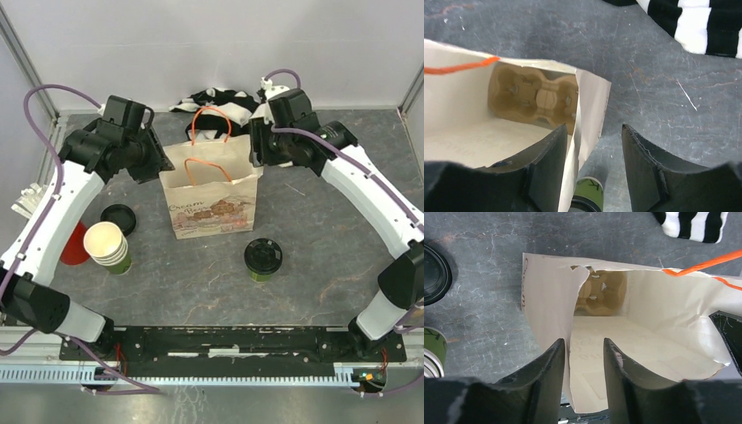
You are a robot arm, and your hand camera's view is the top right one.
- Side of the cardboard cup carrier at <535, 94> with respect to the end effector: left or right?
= left
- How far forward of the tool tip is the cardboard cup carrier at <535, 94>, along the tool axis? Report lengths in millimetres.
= 161
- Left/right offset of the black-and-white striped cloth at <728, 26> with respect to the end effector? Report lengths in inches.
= 9.1 to the right
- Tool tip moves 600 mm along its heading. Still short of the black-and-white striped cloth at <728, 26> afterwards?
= no
